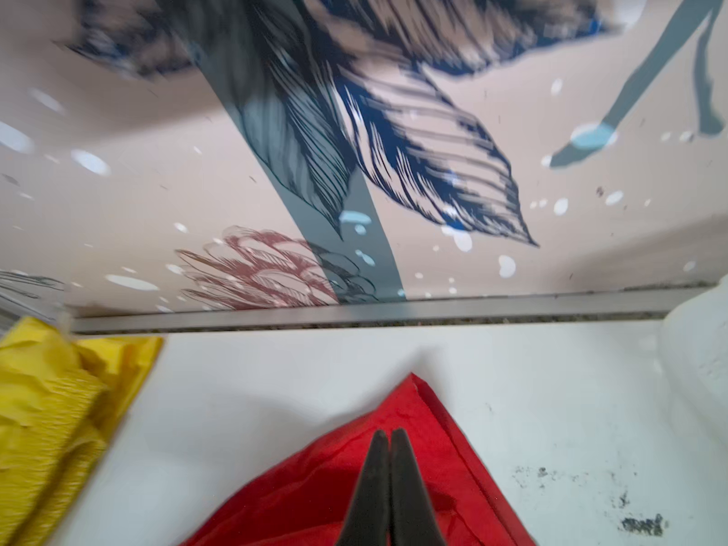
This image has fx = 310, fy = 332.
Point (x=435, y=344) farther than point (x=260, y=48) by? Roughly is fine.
11 centimetres
